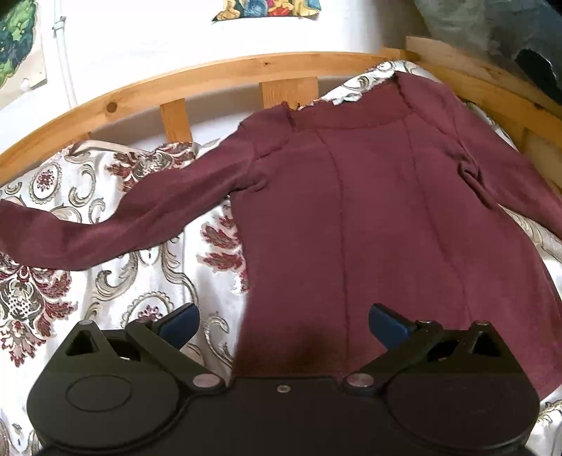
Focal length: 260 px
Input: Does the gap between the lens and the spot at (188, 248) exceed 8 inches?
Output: yes
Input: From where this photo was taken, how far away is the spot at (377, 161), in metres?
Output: The camera is 0.347 metres from the spot at (377, 161).
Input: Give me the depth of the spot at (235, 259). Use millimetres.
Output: Close to 300 millimetres.
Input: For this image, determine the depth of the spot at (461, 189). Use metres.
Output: Roughly 0.302 metres.
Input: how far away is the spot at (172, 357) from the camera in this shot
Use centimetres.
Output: Looks like 6.9 centimetres.
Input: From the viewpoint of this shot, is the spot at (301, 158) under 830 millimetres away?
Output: yes
